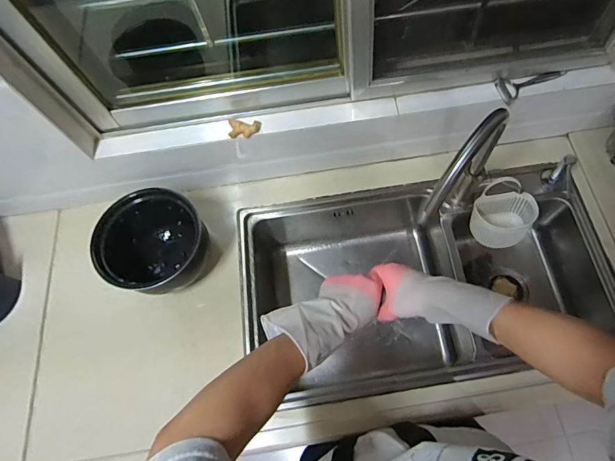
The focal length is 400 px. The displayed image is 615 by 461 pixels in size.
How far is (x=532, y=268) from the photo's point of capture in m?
0.988

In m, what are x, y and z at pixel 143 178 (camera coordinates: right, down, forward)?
(-0.370, -0.119, 0.947)

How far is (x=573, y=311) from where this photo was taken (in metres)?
0.898

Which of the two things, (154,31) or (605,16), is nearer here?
(605,16)

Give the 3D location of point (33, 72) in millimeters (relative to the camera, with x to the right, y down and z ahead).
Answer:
(-441, -257, 690)

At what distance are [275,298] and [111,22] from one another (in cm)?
76.3

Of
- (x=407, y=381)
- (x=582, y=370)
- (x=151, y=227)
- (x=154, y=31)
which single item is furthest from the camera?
(x=154, y=31)

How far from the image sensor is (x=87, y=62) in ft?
2.608

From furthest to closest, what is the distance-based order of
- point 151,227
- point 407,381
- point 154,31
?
1. point 154,31
2. point 151,227
3. point 407,381

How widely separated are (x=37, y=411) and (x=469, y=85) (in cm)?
108.9

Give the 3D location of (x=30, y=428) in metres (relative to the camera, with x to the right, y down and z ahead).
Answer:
(-0.527, 0.382, 0.818)

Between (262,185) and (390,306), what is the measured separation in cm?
51.1

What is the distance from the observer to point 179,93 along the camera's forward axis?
0.837 metres

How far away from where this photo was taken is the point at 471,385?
2.405ft

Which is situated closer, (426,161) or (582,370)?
(582,370)

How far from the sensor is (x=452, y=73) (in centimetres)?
79.0

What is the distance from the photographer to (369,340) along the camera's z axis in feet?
3.254

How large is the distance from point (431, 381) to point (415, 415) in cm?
7.5

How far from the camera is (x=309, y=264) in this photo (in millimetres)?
1095

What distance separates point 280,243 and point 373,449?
0.610 m

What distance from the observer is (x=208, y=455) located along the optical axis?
364 millimetres

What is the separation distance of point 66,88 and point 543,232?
1.101m
